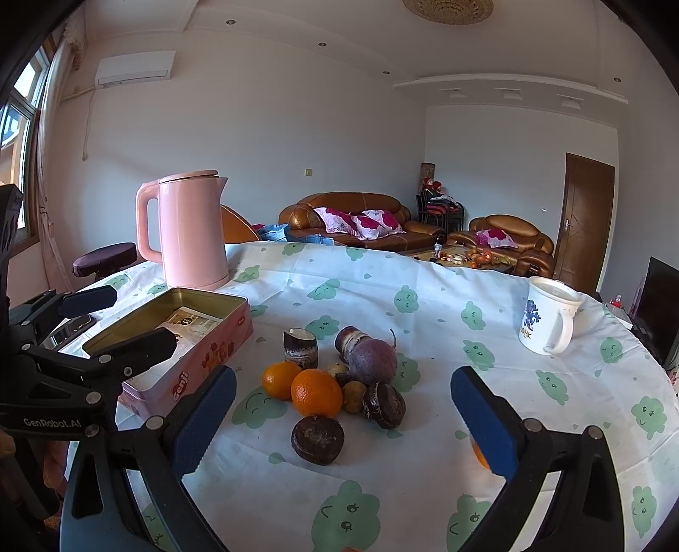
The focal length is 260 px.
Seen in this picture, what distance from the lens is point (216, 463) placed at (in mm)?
155

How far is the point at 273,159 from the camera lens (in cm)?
250.6

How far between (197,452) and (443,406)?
0.226 metres

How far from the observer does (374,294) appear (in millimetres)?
460

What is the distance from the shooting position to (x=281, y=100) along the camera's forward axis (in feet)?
7.484

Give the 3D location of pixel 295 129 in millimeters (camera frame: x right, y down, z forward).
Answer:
(-545, -1868, 2539)

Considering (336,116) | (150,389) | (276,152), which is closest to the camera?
(150,389)

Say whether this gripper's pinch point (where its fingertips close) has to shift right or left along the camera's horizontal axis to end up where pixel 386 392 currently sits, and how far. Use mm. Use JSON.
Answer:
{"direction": "right", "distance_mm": 36}

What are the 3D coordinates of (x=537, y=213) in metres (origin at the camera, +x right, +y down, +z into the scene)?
(2.955, -1.197, 3.019)

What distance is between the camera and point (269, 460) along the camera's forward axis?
167 mm

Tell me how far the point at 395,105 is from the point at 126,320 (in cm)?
448.9

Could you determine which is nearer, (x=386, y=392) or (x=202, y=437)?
(x=202, y=437)

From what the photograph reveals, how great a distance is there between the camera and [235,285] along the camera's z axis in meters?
0.476

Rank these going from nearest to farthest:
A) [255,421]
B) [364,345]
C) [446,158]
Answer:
[255,421], [364,345], [446,158]

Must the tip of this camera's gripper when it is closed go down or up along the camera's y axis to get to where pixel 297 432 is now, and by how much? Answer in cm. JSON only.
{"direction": "down", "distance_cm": 6.9}

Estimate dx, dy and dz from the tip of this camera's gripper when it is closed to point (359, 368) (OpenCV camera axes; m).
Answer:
(0.014, 0.034, 0.106)

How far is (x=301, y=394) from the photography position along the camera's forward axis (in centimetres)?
20.0

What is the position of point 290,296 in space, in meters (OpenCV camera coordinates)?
(-0.091, 0.007, 0.452)

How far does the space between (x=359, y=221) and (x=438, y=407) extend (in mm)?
2721

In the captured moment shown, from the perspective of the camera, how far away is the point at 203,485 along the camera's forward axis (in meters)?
0.134

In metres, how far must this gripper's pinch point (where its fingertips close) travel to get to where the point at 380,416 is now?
0.093

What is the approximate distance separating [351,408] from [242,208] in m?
2.678

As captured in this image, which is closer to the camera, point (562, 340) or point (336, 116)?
point (562, 340)

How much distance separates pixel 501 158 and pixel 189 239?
14.571 feet

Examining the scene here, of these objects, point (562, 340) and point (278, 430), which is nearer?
point (278, 430)

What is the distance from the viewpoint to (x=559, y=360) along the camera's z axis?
0.280 metres

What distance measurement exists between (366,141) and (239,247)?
342.7 centimetres
